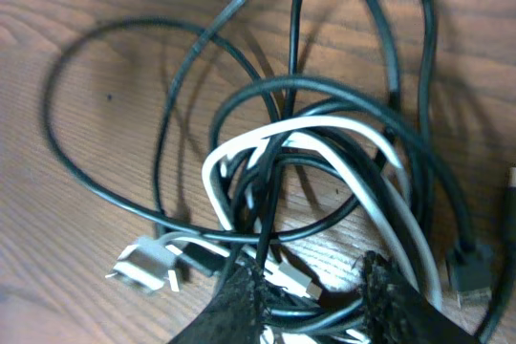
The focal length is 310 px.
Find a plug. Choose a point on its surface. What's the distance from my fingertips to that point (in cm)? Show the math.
Where the fingertips would meet: pixel (302, 284), depth ~ 9.5 cm
Plug: pixel (143, 268), depth ~ 15.9 cm
Ahead = object depth - fingertip depth = 15.9 - 9.5 = 6.4 cm
Right of the fingertips ~ -8.2 cm
Down from the fingertips ~ 1.6 cm
Straight-line distance = sqrt(ahead**2 + right**2 + down**2) = sqrt(6.4**2 + (-8.2)**2 + 1.6**2) = 10.5 cm
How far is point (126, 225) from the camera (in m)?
0.20
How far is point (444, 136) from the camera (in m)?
0.13
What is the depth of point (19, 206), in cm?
25.3
